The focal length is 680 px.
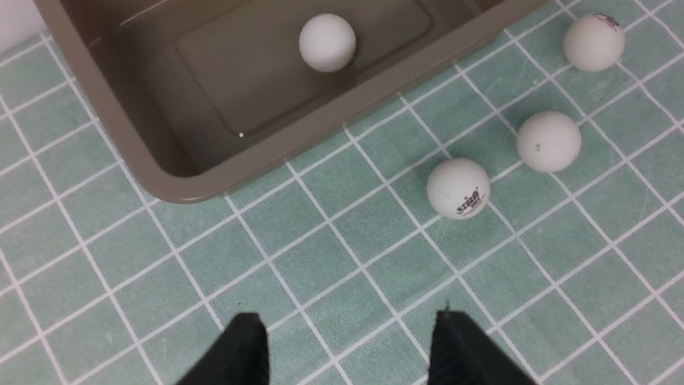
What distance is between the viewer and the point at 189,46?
509mm

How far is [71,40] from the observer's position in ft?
1.341

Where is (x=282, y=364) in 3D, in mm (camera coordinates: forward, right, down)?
(421, -37, 107)

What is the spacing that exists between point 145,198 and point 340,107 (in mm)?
164

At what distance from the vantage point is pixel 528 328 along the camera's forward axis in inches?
16.79

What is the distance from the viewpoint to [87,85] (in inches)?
15.69

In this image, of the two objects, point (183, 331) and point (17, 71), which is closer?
point (183, 331)

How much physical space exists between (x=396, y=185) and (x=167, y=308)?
0.172m

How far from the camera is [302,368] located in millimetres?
419

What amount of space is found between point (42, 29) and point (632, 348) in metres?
0.472

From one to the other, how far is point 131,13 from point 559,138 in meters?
0.327

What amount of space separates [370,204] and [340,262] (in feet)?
0.150

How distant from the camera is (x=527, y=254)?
444 mm

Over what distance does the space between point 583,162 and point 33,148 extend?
1.260 feet

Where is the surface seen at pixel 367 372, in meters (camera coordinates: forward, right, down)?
(0.418, 0.015, 0.111)

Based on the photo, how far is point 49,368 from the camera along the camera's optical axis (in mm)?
423

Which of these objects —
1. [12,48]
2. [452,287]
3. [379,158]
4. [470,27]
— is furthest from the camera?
[12,48]

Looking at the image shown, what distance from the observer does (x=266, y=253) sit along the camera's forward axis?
44.8 cm

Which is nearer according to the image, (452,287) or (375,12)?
(452,287)

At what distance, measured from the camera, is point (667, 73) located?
0.492m

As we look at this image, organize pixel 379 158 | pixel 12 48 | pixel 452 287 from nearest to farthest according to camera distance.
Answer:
pixel 452 287, pixel 379 158, pixel 12 48

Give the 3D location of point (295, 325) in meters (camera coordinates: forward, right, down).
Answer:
(0.429, -0.029, 0.085)

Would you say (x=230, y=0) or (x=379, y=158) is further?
(x=230, y=0)
